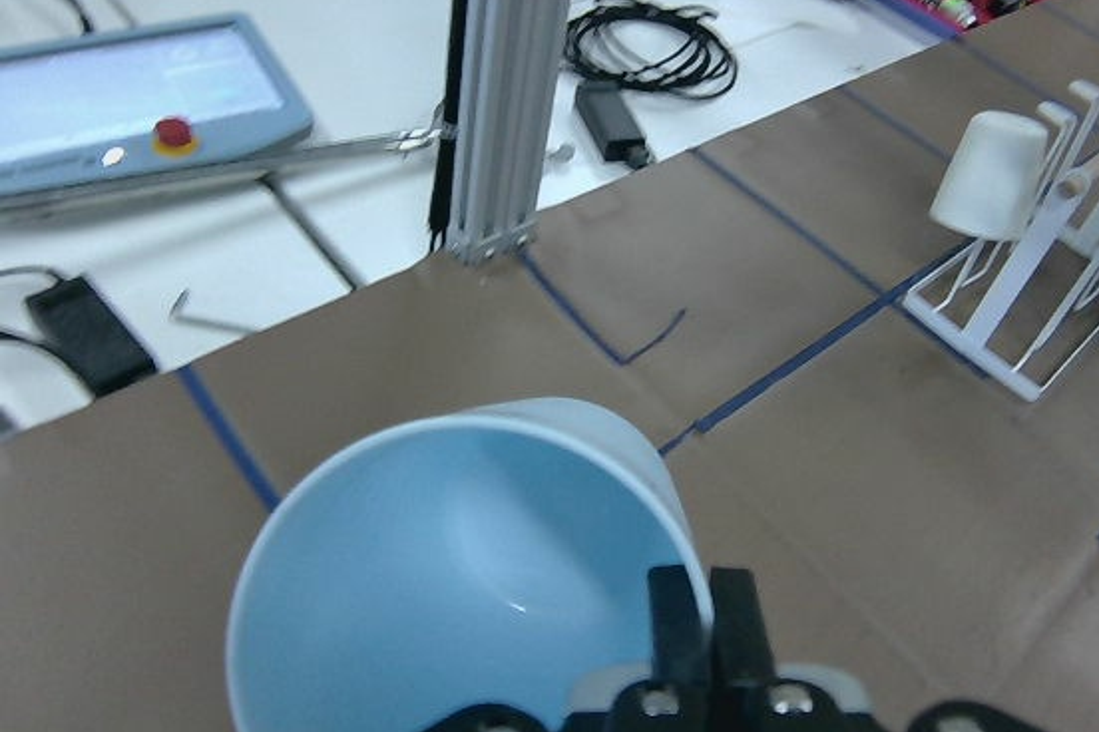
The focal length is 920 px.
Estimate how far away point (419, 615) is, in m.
0.19
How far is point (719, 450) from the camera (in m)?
0.63
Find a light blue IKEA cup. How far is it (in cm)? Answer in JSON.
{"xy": [458, 563], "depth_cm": 20.4}
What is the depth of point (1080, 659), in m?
0.57
